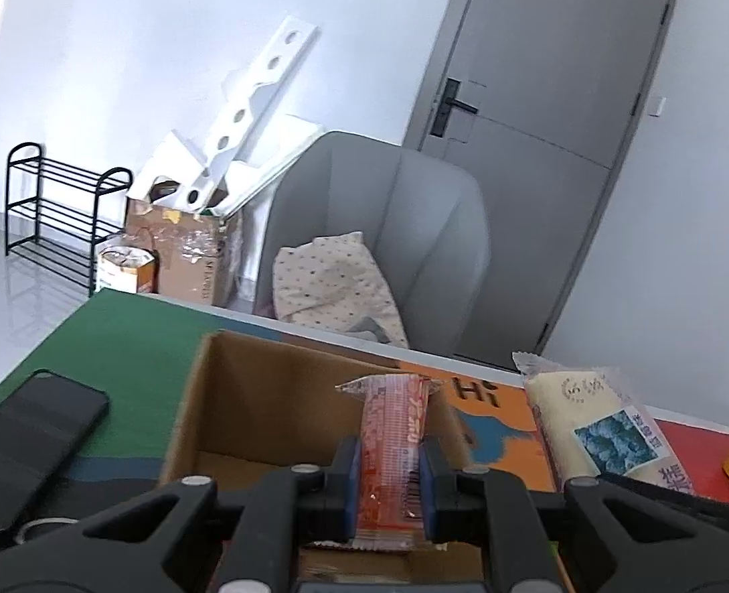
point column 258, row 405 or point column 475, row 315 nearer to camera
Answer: point column 258, row 405
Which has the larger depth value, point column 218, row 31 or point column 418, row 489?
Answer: point column 218, row 31
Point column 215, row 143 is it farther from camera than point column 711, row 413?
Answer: Yes.
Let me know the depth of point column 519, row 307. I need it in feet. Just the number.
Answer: 6.9
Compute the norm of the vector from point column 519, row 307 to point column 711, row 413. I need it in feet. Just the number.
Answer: 3.8
